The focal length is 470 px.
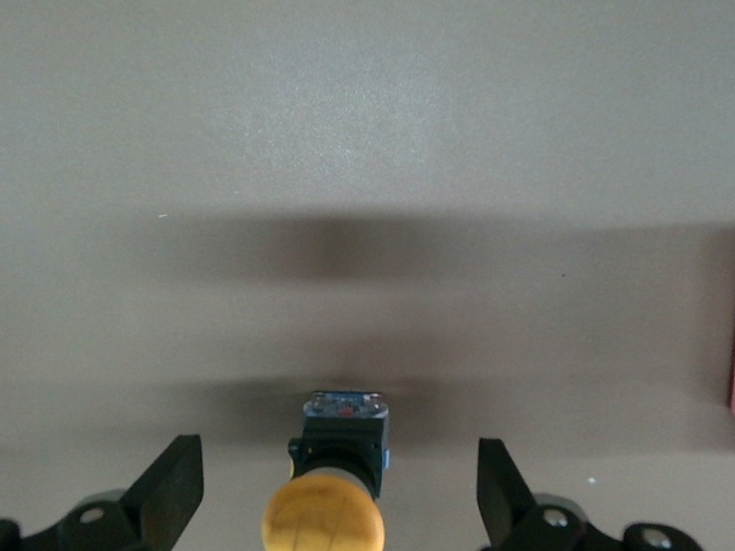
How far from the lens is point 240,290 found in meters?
0.21

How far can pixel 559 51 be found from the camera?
19.2 centimetres

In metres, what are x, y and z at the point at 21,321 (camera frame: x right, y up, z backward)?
(-0.155, -0.020, -0.210)

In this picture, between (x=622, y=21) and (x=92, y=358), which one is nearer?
(x=622, y=21)

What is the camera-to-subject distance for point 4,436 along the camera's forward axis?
0.22m

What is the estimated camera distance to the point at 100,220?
20.2 cm

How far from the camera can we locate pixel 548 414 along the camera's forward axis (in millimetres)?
221

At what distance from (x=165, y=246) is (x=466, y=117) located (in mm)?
140

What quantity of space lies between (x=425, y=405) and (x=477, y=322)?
4.7 cm

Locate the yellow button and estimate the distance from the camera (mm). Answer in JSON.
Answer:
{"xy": [325, 530], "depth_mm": 140}

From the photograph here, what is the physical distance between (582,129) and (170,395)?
218 mm

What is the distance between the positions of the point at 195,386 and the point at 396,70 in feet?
0.54

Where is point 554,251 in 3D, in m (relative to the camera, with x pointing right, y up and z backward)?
(0.083, 0.011, -0.207)

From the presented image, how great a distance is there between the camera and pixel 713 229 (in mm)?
206

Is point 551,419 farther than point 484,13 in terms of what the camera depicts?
Yes

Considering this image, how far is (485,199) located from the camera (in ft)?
0.67

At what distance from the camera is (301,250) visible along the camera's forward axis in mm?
206

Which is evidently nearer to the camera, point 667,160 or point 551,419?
point 667,160
